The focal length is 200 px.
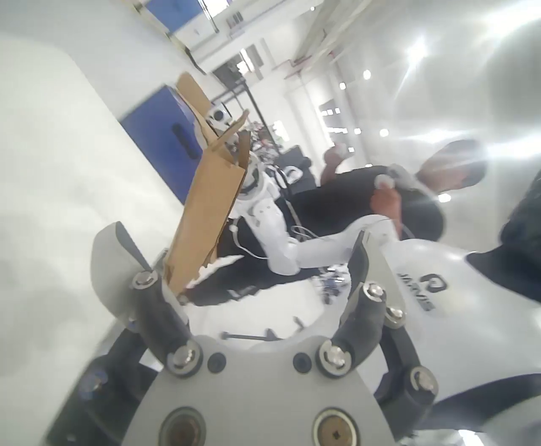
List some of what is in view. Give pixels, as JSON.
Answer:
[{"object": "carton", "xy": [207, 203]}]

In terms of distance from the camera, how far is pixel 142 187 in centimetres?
57.5

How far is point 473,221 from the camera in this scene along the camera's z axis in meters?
4.134

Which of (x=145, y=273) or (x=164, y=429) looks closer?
(x=164, y=429)

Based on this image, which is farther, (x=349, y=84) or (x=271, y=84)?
(x=271, y=84)

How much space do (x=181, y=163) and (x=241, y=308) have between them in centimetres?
179.9

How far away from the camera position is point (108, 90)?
1760 mm

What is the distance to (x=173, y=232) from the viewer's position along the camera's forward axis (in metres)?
0.618

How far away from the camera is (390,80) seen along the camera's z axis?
179.62 inches

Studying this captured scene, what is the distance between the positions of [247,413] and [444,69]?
5502mm

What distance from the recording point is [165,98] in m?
0.707

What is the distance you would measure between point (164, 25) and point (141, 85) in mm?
2936

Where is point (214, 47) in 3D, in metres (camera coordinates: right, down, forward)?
(-1.237, -4.447, 4.920)

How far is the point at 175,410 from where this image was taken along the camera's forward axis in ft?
0.157

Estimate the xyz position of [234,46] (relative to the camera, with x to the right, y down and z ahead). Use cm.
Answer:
(-71.8, -453.6, 498.1)

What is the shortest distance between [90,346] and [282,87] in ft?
26.586

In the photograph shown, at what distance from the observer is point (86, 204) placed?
397mm
